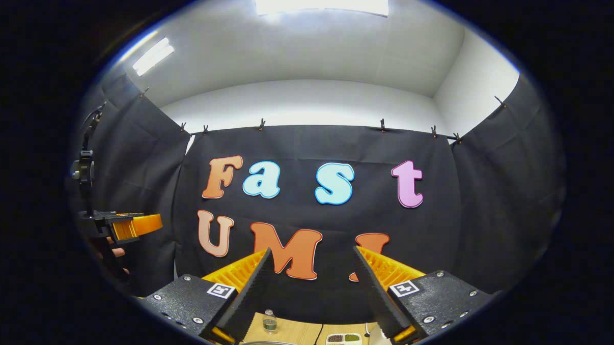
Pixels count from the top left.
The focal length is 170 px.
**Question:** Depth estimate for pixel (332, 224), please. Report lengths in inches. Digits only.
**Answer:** 19.7

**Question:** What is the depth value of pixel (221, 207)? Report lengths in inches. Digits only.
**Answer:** 22.4

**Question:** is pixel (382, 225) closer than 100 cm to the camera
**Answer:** yes

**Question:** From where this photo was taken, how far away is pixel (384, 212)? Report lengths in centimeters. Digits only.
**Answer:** 49.9

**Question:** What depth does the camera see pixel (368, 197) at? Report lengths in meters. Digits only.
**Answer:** 0.523

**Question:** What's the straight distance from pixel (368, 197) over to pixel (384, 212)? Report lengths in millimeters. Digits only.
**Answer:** 83

